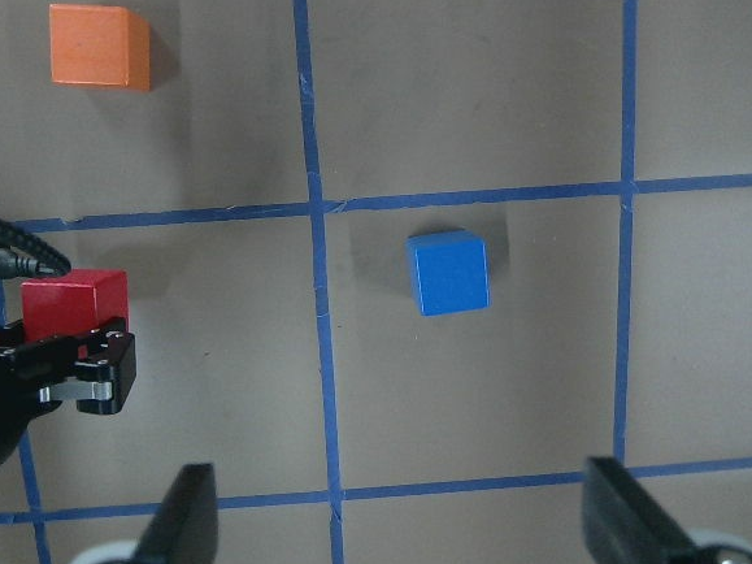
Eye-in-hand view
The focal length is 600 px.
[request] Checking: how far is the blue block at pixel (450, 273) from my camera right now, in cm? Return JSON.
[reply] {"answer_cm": 41.4}
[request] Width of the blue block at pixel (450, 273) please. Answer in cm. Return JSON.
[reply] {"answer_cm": 5.3}
